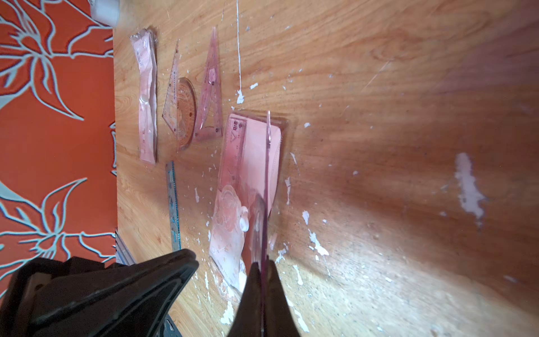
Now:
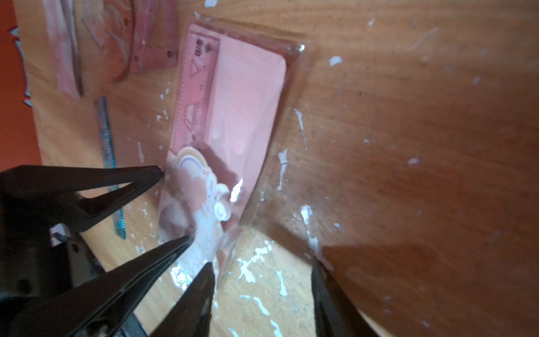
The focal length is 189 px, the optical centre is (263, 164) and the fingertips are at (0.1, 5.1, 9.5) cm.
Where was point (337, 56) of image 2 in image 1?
[307, 122]
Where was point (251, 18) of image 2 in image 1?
[262, 107]
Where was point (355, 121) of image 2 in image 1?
[322, 155]
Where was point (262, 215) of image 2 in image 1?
[280, 224]
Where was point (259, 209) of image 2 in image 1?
[277, 220]
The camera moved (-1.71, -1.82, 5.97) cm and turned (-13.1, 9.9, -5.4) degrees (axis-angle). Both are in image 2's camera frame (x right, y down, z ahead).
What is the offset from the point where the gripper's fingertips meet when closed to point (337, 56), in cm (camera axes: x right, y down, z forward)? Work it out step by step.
Same point in image 1: (307, 122)
Lens distortion: small
Without the rotation = (307, 122) rotated by (13.1, -9.9, 5.4) degrees = (282, 78)
Parallax in x = 282 - 337 = -55 px
Pixels from centre = 282 - 263 = 19 px
Depth = (focal length * move right - pixels from centre * move ahead) / parallax = (189 * (-1.71) - 19 * 5.97) / (-55) = (-323.19 - 113.43) / (-55) = -436.62 / (-55) = 7.9 cm
Right of the camera ~ 3.1 cm
Down from the camera ~ -4.2 cm
From the fingertips = (right, down, depth) - fingertips = (3.1, -4.2, 7.9) - (0.1, 5.1, 9.5) = (3.0, -9.3, -1.6) cm
Is that point where the fingertips would close? no
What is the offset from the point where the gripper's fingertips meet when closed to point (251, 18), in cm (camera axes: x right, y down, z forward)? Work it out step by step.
Same point in image 1: (262, 107)
Lens distortion: small
Without the rotation = (262, 107) rotated by (13.1, -9.9, 5.4) degrees = (235, 53)
Parallax in y = 53 - 18 = 35 px
Pixels from centre = 53 - 164 = -111 px
Depth = (focal length * move down - pixels from centre * move ahead) / parallax = (189 * (-1.82) - (-111) * 5.97) / 35 = (-343.98 - (-662.67)) / 35 = 318.69 / 35 = 9.1 cm
Right of the camera ~ -0.6 cm
Down from the camera ~ -6.6 cm
From the fingertips = (right, down, depth) - fingertips = (-0.6, -6.6, 9.1) - (0.1, 5.1, 9.5) = (-0.7, -11.7, -0.4) cm
Is that point where the fingertips would close? no
